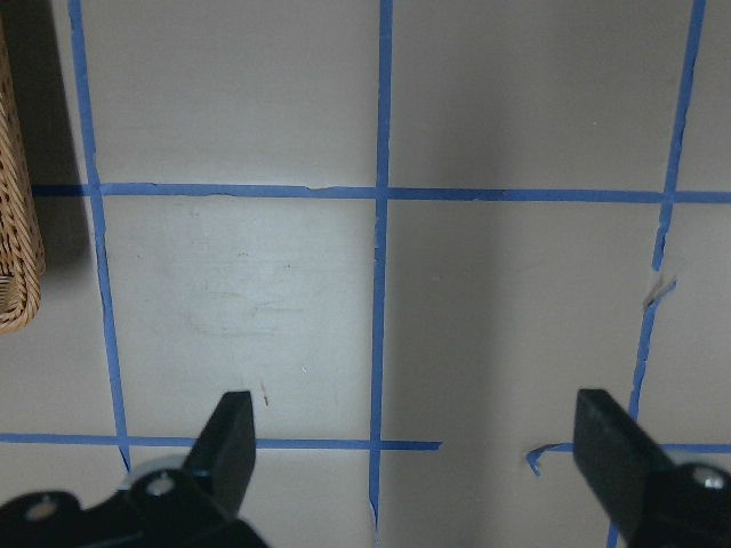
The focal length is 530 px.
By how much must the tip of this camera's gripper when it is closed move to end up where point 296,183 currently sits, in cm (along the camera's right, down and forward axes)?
(-7.6, -11.2, 27.9)

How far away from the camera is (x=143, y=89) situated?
0.419 m

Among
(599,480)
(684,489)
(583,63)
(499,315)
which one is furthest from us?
(499,315)

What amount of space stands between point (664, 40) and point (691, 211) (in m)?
0.139

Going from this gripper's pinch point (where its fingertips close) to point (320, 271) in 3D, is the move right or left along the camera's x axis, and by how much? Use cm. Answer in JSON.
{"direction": "left", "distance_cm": 5.8}

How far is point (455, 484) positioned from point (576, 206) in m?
0.283

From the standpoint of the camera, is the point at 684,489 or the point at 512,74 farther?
the point at 512,74

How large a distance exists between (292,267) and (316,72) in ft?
0.523

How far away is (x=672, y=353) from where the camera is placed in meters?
0.478

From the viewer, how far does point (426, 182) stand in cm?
43.8

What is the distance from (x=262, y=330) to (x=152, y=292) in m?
0.099

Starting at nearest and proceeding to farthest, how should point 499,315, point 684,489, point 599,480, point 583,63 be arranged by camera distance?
point 684,489 < point 599,480 < point 583,63 < point 499,315

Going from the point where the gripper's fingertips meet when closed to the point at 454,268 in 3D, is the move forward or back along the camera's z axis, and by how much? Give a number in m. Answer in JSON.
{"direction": "forward", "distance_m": 0.298}

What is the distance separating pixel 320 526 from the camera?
526 millimetres

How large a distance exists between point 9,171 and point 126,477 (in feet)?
0.989

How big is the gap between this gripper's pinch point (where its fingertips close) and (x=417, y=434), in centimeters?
35.9

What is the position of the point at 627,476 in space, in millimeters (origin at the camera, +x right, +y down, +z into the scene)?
(54, 44, 114)

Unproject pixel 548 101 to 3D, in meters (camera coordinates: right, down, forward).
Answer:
(0.137, -0.135, 0.422)

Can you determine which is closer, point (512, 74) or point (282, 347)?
point (512, 74)

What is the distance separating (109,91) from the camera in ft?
1.377

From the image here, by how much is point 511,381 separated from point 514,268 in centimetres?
10.6

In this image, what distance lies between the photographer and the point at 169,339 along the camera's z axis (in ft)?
1.556

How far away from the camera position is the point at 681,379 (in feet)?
1.590

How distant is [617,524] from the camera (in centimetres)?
11.9

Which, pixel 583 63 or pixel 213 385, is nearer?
pixel 583 63

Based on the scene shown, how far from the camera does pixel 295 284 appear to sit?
46.1cm

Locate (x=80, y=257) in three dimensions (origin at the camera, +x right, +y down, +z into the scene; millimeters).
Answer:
(-251, -13, 455)
